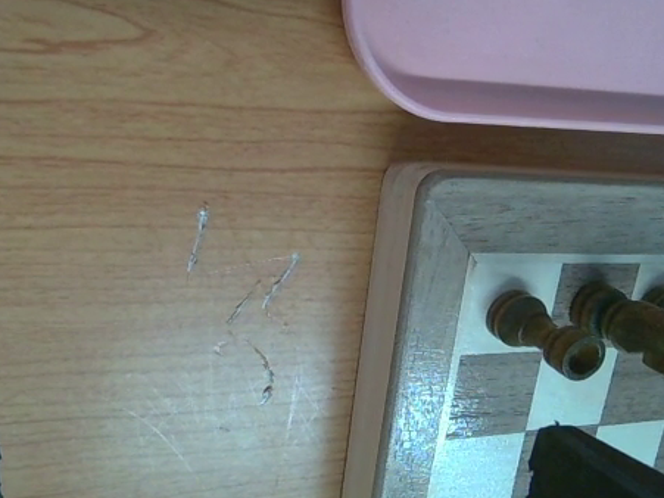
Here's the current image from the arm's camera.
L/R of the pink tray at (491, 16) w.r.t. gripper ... Right
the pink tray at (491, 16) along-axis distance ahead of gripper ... 0.11 m
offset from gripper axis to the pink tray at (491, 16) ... Right: 0.07 m, up: 0.06 m
